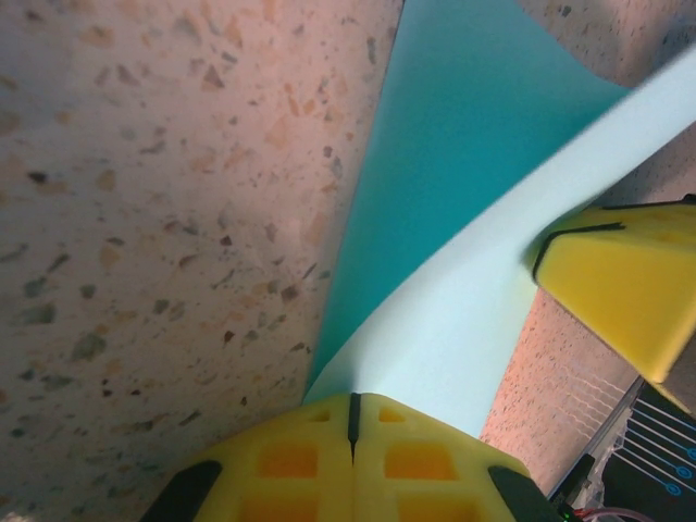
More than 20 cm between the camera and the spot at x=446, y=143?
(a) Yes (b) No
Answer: (b) No
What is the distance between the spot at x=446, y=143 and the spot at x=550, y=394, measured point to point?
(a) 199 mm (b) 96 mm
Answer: (a) 199 mm
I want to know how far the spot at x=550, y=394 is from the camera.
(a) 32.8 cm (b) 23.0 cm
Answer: (b) 23.0 cm
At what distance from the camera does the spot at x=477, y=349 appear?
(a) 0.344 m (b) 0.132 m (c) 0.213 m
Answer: (b) 0.132 m
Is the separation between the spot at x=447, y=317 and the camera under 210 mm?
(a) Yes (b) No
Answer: (a) Yes
